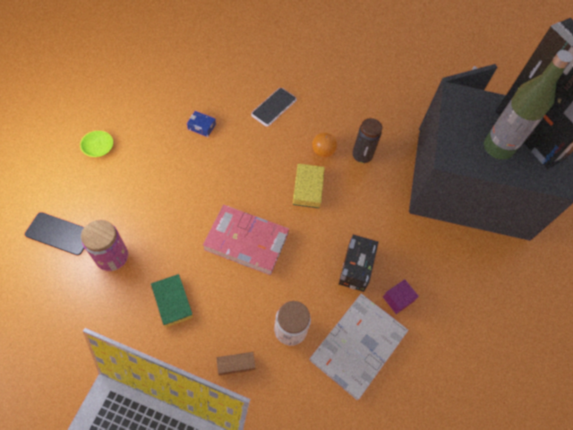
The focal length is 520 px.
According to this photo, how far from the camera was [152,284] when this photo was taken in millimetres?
1258

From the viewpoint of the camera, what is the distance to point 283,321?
1145mm

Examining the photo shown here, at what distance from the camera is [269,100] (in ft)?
5.12

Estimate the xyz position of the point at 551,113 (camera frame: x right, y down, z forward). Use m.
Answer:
(0.593, -0.228, 1.158)

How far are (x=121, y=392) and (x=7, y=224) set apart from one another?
539 millimetres

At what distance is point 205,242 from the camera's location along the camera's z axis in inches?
51.63

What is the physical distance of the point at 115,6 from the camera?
5.628ft

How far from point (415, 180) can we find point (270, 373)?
2.105ft

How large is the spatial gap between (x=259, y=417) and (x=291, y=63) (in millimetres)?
1054

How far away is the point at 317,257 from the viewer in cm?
134.3

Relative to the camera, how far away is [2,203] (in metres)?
1.36

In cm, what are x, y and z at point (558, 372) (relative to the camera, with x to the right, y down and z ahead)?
(65.3, 37.8, 124.1)

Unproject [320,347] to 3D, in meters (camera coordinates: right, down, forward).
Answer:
(0.079, 0.310, 1.220)

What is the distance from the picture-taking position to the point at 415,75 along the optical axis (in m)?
1.65

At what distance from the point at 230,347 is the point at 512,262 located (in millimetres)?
768

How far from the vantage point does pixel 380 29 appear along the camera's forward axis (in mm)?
1742

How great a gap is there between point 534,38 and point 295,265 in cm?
118.5

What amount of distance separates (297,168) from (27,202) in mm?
717
